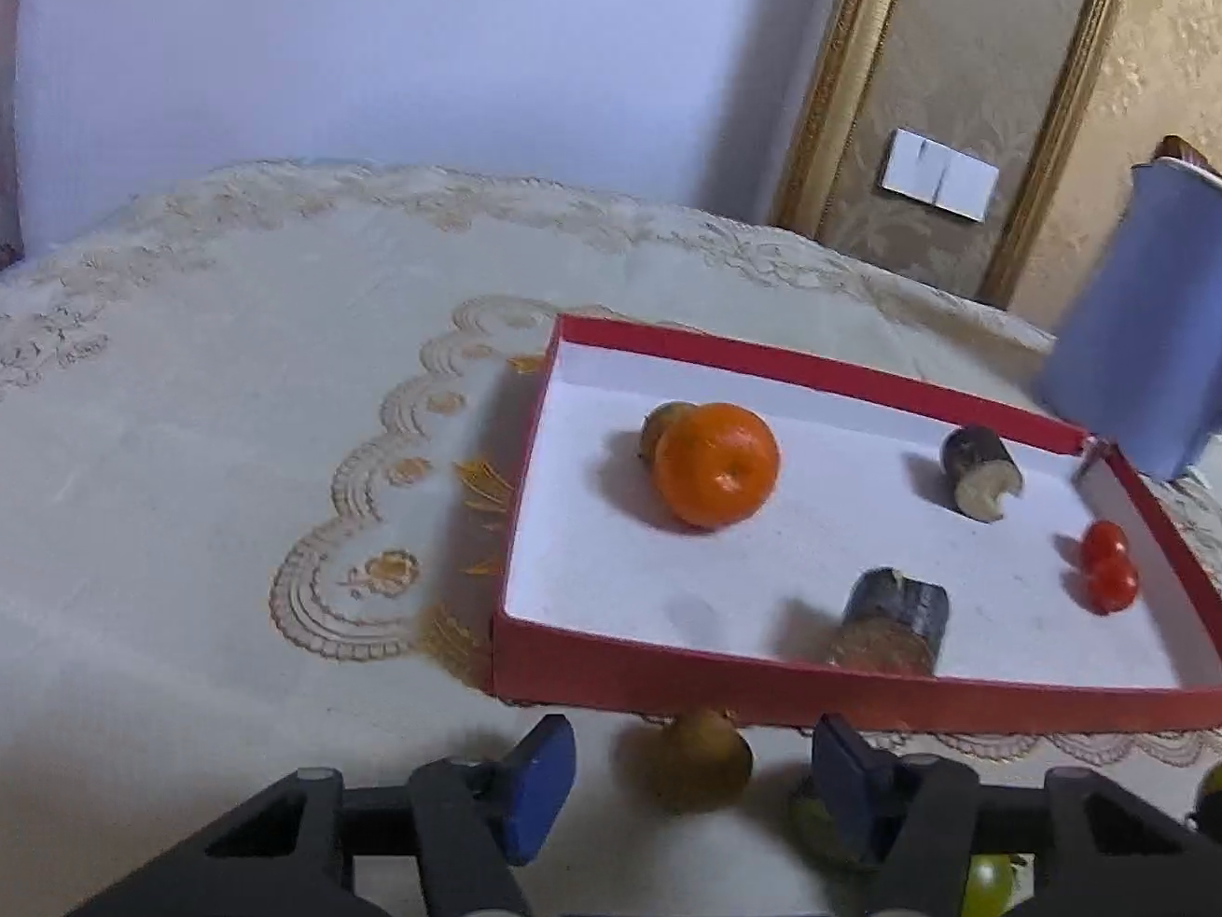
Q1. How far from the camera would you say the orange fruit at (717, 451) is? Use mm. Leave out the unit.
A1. 242

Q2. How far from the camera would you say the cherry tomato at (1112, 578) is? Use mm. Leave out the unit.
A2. 288

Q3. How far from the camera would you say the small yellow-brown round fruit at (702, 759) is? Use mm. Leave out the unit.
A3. 169

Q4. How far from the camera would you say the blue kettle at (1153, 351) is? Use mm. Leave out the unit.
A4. 410

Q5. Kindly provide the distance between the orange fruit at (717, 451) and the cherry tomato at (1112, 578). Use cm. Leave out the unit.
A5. 20.0

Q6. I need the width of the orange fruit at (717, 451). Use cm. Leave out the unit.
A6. 4.6

